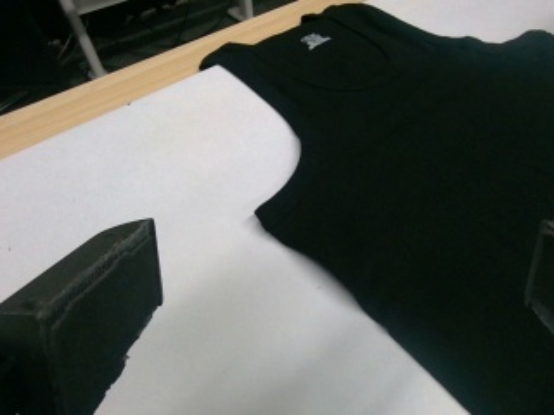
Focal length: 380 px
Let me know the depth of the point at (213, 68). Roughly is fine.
around 15 inches
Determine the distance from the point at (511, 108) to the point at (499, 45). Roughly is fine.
around 4 inches
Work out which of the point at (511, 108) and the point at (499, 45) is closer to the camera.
the point at (511, 108)
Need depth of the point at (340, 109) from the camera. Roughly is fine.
around 13 inches
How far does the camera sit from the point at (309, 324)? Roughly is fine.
around 8 inches
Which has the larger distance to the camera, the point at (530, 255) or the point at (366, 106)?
the point at (366, 106)
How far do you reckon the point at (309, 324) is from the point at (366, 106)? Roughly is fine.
around 8 inches
